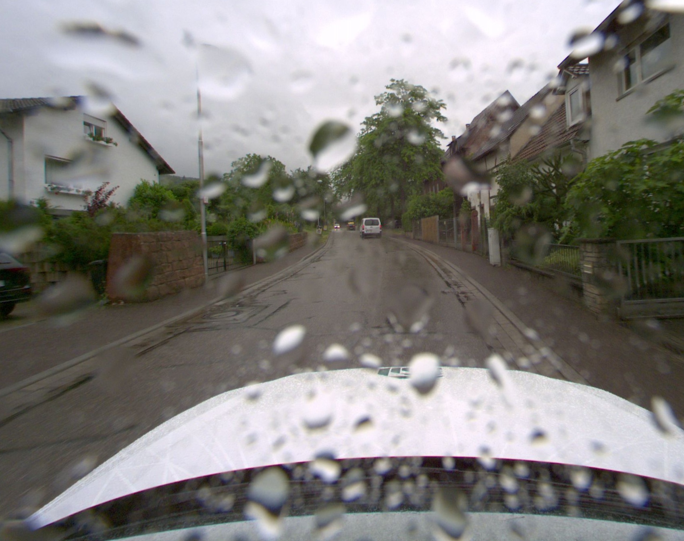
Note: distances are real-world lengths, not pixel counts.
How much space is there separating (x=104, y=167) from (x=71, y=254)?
13.1m

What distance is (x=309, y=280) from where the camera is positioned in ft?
35.2

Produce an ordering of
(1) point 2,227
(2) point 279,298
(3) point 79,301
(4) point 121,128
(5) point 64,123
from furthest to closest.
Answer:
(4) point 121,128 → (5) point 64,123 → (1) point 2,227 → (3) point 79,301 → (2) point 279,298

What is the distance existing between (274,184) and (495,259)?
2829 centimetres

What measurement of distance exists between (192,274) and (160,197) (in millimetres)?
14460

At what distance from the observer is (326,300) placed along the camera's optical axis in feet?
25.3

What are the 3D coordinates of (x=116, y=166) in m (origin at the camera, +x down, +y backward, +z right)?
(-5.51, -22.25, -11.62)

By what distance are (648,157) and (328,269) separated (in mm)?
9539

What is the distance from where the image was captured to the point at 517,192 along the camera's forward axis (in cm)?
1069

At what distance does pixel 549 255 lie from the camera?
7919 millimetres

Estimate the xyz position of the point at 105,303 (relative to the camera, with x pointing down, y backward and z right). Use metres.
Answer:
(0.58, -9.11, -4.75)

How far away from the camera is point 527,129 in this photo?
16.6 m

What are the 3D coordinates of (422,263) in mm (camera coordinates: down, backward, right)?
(-243, -12874, 2736)

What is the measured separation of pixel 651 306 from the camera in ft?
15.6

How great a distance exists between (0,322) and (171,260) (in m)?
2.91

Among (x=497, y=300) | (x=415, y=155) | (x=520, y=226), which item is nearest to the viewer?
(x=497, y=300)

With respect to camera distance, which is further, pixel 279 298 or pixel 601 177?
pixel 279 298

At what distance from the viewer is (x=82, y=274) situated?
11.2 m

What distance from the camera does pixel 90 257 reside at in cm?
1111

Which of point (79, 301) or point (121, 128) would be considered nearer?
point (79, 301)

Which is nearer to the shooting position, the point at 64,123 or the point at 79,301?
the point at 79,301

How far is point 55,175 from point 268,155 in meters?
56.9

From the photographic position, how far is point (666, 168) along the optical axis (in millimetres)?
4933
